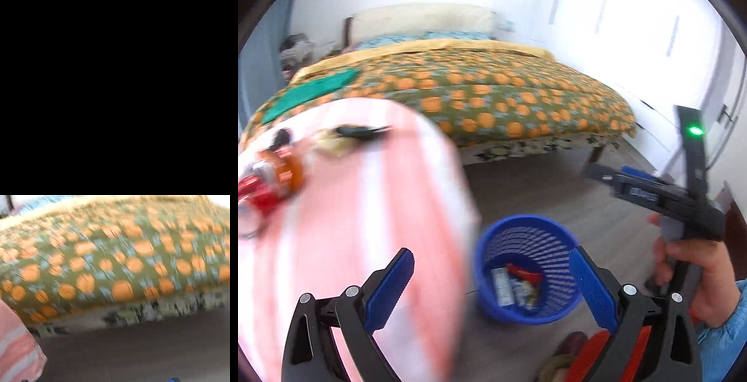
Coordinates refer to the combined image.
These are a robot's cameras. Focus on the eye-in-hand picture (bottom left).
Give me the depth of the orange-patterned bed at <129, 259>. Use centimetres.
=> 46.5 cm
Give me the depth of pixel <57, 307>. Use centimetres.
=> 45.0 cm
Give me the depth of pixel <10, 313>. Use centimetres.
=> 36.2 cm
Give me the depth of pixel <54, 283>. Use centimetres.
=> 44.5 cm
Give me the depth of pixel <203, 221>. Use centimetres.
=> 56.7 cm
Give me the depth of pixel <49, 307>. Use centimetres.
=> 44.8 cm
